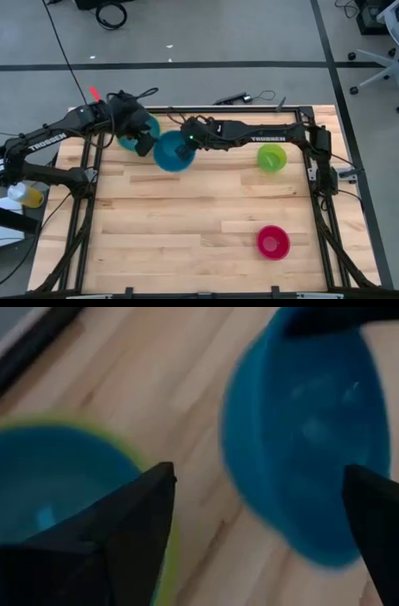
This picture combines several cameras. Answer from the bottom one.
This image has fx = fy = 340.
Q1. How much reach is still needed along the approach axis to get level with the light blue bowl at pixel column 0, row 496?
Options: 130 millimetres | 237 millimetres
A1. 130 millimetres

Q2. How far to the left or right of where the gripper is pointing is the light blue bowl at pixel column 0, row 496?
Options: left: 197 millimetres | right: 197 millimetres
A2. left: 197 millimetres

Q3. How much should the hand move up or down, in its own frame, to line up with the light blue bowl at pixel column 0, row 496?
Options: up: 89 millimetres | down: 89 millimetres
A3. down: 89 millimetres

